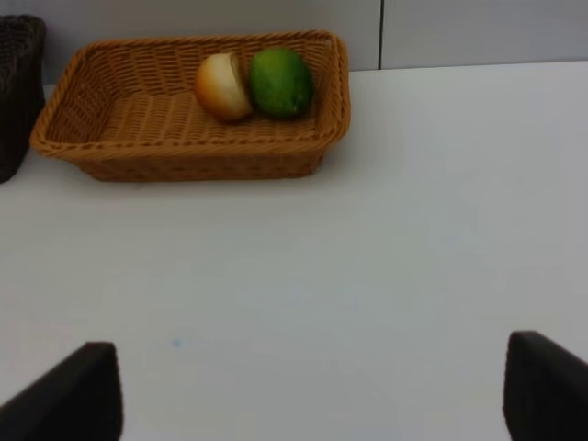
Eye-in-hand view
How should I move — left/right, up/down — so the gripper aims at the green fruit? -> left by 1.4 centimeters and up by 0.2 centimeters
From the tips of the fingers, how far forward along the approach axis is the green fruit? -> 43.6 centimeters
